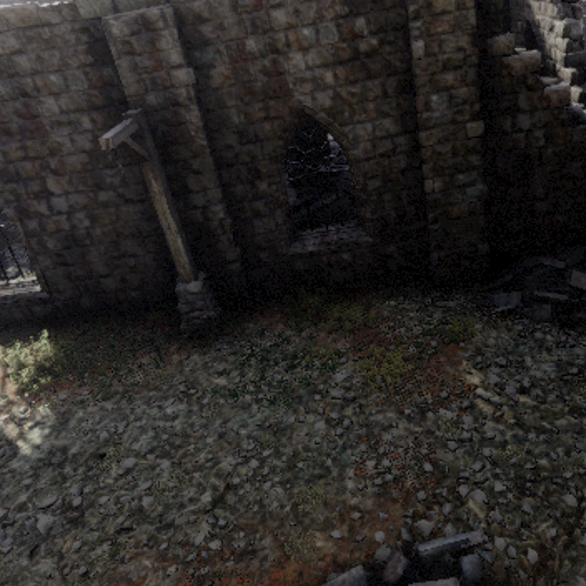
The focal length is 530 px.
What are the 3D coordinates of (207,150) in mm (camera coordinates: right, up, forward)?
(-1697, 2939, 10946)

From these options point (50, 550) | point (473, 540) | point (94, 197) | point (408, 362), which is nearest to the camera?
point (473, 540)

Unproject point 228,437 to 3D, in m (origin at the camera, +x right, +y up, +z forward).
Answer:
(-0.95, -2.26, 9.52)

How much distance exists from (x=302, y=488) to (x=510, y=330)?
5.05 m

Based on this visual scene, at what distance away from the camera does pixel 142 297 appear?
527 inches

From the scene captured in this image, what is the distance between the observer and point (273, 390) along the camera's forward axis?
33.6ft

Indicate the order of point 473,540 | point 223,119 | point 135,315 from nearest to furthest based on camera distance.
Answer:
point 473,540
point 223,119
point 135,315

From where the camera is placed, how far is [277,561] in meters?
7.65

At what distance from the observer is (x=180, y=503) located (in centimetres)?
863

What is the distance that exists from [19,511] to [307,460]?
417cm

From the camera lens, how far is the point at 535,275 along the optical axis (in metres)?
11.2

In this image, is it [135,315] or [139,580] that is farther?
[135,315]

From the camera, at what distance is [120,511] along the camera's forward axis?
874 centimetres

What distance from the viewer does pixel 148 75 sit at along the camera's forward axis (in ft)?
33.5

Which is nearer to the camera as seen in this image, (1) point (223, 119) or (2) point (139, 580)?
(2) point (139, 580)

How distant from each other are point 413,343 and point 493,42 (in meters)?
6.19

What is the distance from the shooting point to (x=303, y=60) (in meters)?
10.0

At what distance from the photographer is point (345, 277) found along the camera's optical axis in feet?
41.5

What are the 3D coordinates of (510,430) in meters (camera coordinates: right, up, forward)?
(3.46, -2.14, 8.42)

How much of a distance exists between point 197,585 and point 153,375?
428 centimetres

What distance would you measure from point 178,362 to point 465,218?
6633 millimetres

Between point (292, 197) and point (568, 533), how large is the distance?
1315 centimetres

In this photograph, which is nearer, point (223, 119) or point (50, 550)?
point (50, 550)
